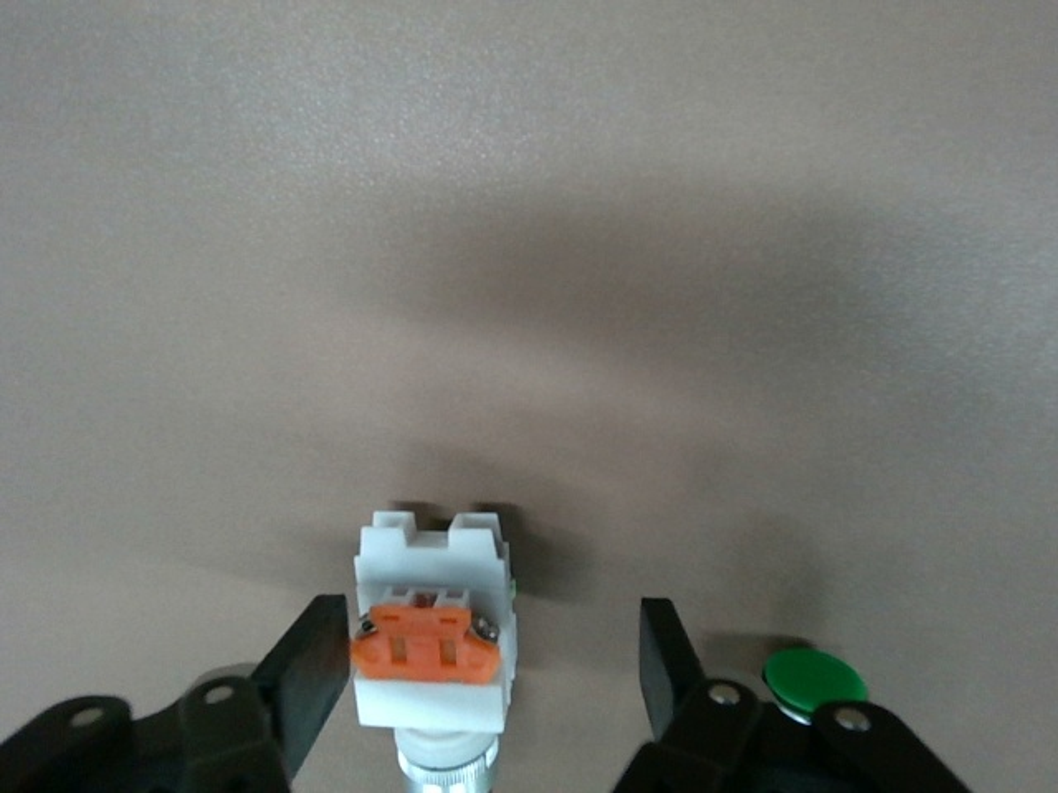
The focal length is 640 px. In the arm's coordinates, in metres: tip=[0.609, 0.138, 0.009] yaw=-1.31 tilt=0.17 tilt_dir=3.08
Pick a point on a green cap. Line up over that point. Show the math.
Green cap: at (814, 676)
Spot straight below the gripper: (494, 645)
Gap right in the picture ≈ 0.083 m
Gap up in the picture ≈ -0.011 m
Picture right, in the arm's axes = (cos(yaw), sin(yaw)) = (cos(-1.31), sin(-1.31)) = (0.258, -0.966)
Picture up, in the arm's axes = (-sin(yaw), cos(yaw)) = (0.966, 0.258)
Move = gap right × picture right + gap up × picture up = 0.083 × (0.258, -0.966) + (-0.011) × (0.966, 0.258) = (0.011, -0.083) m
New position = tip + move = (0.609, 0.138) + (0.011, -0.083) = (0.620, 0.055) m
Distance to move = √(0.011² + (-0.083)²) = 0.084 m
Lined up before moving (within 0.02 m)? 0.084 ≥ 0.02, so no
